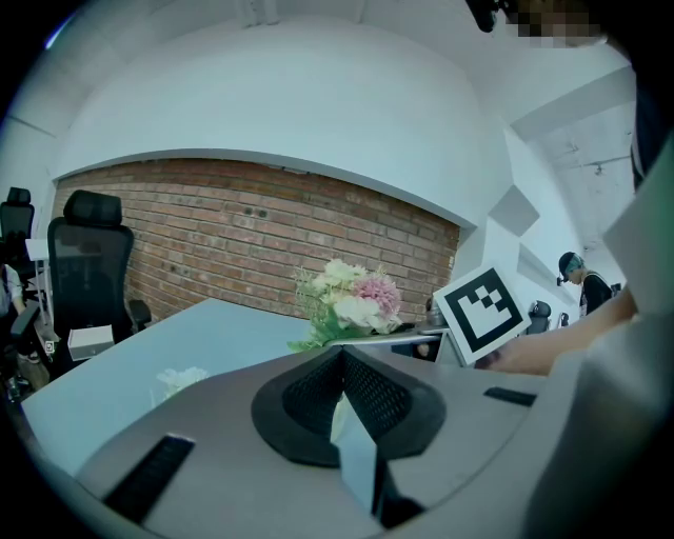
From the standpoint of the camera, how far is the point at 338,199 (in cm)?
70.9

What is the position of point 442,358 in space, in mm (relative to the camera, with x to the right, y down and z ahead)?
(82, 72, 103)

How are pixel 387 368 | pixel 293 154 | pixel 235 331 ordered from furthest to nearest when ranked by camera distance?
pixel 293 154 → pixel 235 331 → pixel 387 368

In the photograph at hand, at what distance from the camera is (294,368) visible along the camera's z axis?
74mm

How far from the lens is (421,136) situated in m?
0.594

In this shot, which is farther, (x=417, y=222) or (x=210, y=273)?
(x=417, y=222)

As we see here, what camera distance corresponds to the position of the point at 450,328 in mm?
106

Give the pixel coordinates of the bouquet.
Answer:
[348, 300]

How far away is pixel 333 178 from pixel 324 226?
0.240 meters

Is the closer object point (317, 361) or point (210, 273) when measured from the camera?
point (317, 361)

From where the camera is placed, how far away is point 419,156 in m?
0.603

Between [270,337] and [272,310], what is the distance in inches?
8.56

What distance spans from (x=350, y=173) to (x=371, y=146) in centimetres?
15.9

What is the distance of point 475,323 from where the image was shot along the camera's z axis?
3.82 inches

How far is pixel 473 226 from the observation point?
2.314 ft

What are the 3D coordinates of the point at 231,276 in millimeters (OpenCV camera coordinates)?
(-508, 42, 663)

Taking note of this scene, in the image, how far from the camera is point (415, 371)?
0.069 metres

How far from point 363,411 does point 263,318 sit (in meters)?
0.660
